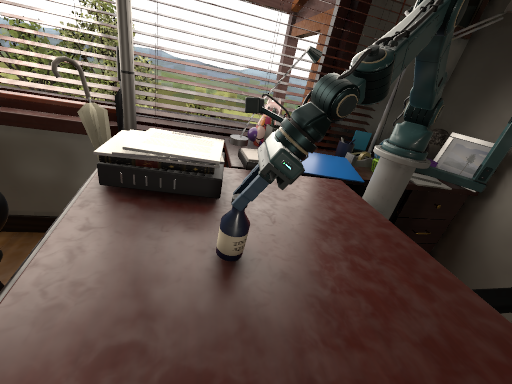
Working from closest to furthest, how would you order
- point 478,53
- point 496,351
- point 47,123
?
point 496,351
point 47,123
point 478,53

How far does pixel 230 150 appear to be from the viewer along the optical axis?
1.05 metres

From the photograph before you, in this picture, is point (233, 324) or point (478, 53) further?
point (478, 53)

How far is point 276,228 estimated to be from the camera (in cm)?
58.0

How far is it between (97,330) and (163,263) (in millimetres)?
133

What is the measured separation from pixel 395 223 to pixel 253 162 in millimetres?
884

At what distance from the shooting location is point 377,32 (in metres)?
1.24

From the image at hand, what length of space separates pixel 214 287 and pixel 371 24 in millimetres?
1472

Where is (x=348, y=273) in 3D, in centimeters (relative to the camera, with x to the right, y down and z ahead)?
(19.1, 16.8, 48.5)

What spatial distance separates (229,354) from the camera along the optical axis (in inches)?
12.06

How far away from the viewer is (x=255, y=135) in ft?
3.80

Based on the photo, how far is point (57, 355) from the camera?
27.1 centimetres

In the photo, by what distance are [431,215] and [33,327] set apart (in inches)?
61.91

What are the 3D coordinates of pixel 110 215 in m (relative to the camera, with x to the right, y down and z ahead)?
(-0.314, 0.051, 0.507)

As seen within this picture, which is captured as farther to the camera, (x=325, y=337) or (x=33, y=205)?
(x=33, y=205)

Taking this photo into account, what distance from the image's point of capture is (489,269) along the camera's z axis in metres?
1.18

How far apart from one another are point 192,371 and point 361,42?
1532 mm

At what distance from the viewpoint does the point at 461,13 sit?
0.41 m

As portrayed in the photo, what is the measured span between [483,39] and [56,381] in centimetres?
205.6

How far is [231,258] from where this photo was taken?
0.45m

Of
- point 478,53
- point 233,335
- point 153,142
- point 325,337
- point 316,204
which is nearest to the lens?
point 233,335

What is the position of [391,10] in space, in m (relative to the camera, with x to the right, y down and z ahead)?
(0.646, -0.866, 1.122)

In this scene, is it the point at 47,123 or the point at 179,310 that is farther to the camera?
the point at 47,123
